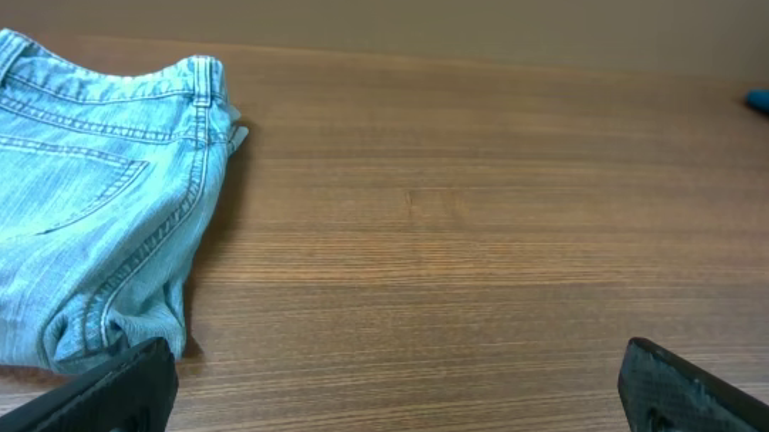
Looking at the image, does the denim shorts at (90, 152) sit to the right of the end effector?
no
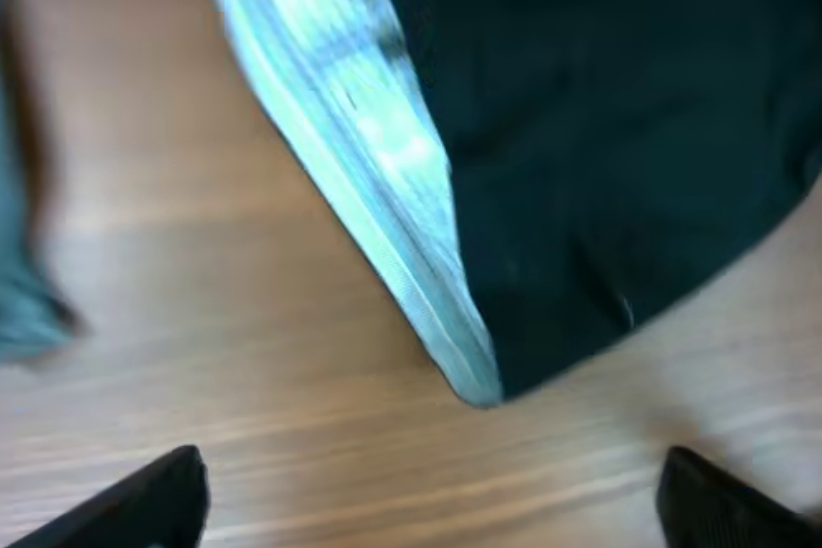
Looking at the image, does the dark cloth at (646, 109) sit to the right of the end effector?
yes
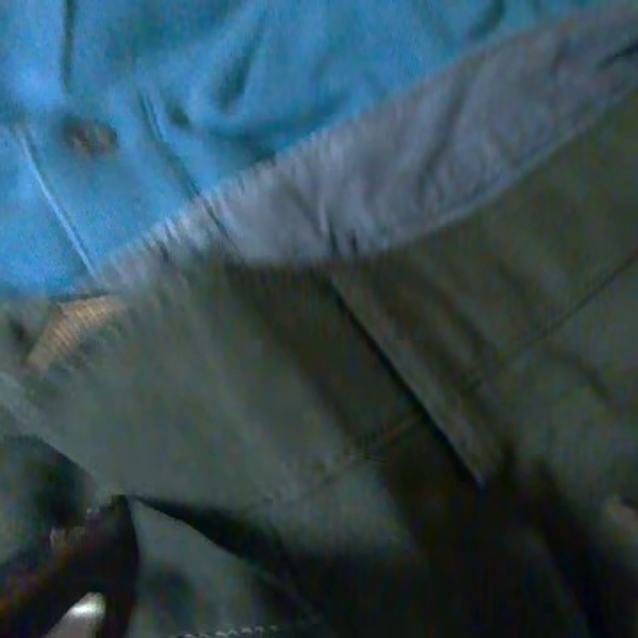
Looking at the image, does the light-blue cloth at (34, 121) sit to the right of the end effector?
no
